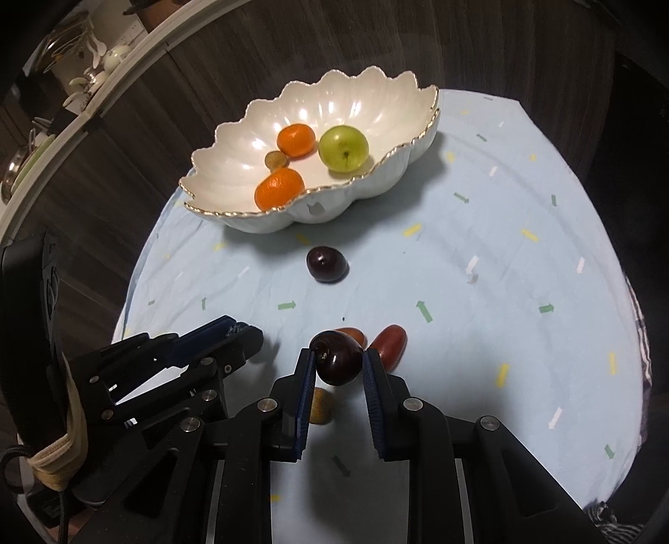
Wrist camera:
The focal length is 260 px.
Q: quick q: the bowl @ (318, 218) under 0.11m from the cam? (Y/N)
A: N
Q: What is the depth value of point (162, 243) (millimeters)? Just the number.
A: 293
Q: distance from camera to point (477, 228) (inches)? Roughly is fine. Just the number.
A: 7
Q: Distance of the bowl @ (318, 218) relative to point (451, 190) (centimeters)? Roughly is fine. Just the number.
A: 12
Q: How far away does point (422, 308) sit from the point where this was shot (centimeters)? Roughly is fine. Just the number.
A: 16
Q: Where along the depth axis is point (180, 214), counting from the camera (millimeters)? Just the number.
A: 313
